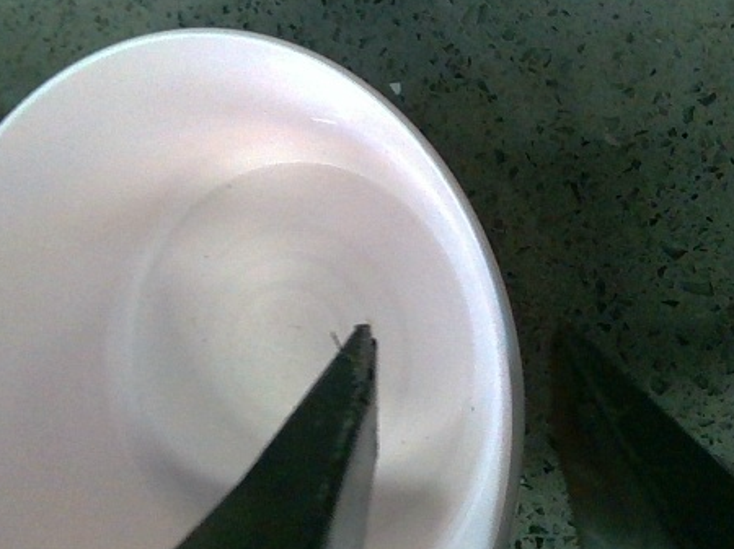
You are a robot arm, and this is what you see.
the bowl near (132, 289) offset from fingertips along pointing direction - 45 millimeters
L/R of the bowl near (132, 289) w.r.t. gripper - left
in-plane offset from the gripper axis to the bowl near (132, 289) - 73 millimeters left and 26 millimeters down
